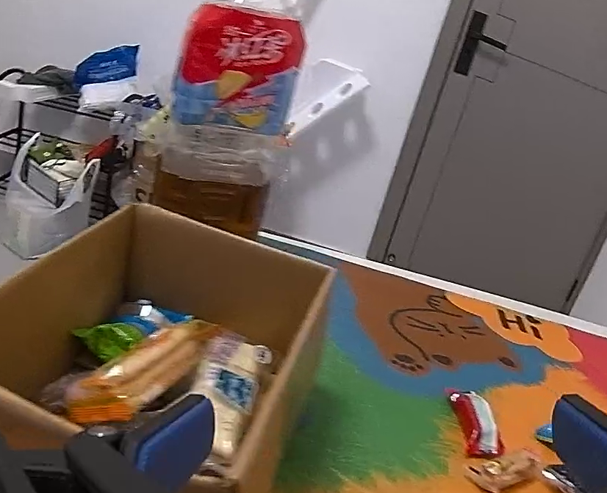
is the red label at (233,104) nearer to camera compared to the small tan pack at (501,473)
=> No.
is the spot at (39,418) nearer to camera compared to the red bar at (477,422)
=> Yes.
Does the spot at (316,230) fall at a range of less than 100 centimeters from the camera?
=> No.
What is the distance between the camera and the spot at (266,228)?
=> 2.110 meters from the camera.
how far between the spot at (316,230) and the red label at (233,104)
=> The distance is about 1.639 meters.
